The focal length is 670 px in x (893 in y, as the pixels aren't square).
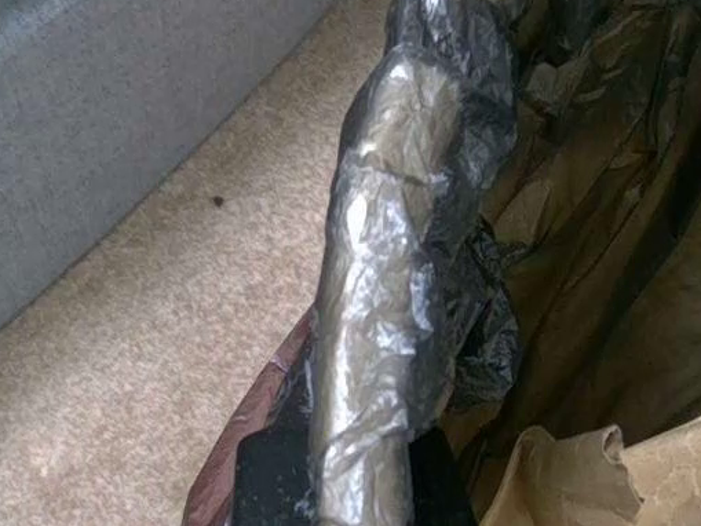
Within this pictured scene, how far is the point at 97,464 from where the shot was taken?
1.351 ft

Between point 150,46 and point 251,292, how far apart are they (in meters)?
0.14

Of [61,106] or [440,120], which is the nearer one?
[440,120]

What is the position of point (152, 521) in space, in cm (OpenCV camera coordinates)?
(-12.3, 12.0, 39.8)

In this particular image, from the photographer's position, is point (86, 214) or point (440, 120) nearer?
point (440, 120)

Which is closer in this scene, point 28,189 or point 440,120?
point 440,120

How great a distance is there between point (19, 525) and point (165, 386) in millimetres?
113

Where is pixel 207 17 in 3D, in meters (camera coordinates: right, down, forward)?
(-0.102, -0.129, 0.481)

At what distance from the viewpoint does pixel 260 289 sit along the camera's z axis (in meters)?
0.48

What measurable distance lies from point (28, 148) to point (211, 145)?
156 millimetres

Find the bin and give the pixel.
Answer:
(390, 313)

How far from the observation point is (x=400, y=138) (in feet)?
0.40

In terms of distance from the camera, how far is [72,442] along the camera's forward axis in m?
0.42

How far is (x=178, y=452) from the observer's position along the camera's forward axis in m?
0.42

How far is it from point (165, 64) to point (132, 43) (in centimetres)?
3.3

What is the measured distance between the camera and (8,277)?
442 mm

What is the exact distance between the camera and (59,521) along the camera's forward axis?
1.295 feet

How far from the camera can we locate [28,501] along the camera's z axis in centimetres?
40.0
